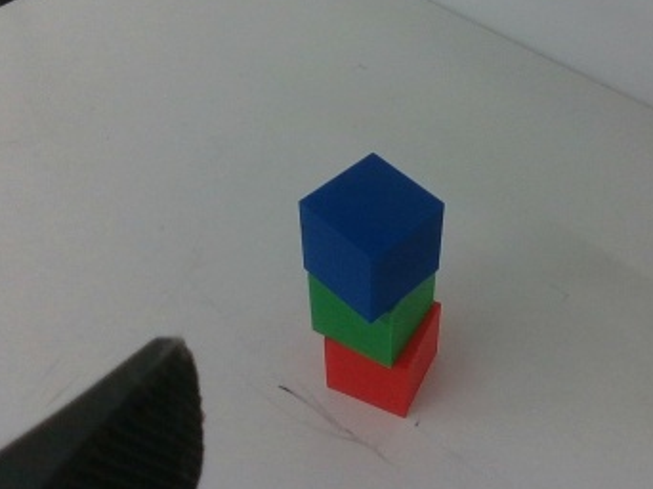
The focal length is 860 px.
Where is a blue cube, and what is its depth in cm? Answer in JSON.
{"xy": [371, 214], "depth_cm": 38.9}
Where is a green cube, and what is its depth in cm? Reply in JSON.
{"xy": [379, 337], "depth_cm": 43.3}
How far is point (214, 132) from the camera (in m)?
0.65
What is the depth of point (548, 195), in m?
0.62
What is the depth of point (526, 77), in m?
0.71
